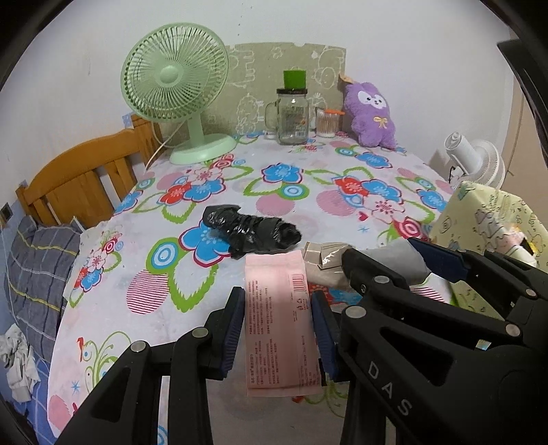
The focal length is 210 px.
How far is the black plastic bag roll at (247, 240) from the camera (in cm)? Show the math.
Actual span ~ 4.7 cm
Endpoints: (243, 256), (255, 215)
Span in the image = sqrt((255 - 243)**2 + (256 - 215)**2) = 43 px
Distance = focal length * actual span / span in the image = 210 * 4.7 / 43 = 23.0 cm
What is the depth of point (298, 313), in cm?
11.3
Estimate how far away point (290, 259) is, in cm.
13.8
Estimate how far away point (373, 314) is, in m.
0.062
